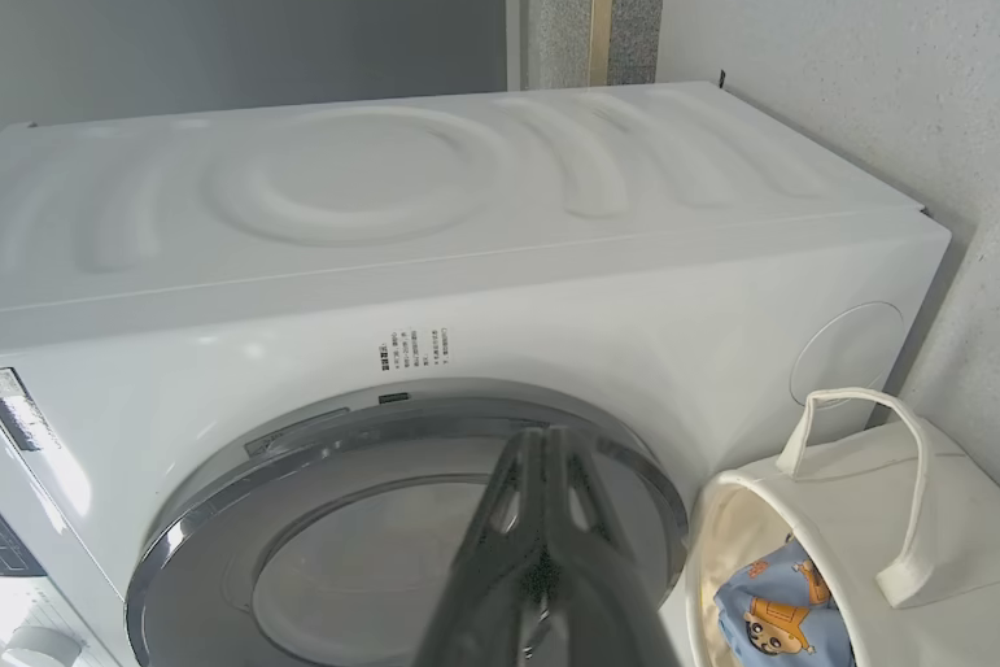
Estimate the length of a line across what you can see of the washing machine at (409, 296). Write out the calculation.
True size: about 83.9 cm
Edge pixels: (3, 657), (646, 86)
Apparent size = sqrt((646 - 3)^2 + (657 - 86)^2) = 860 px
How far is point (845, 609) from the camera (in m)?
0.413
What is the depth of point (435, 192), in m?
0.544
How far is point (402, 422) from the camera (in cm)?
43.2
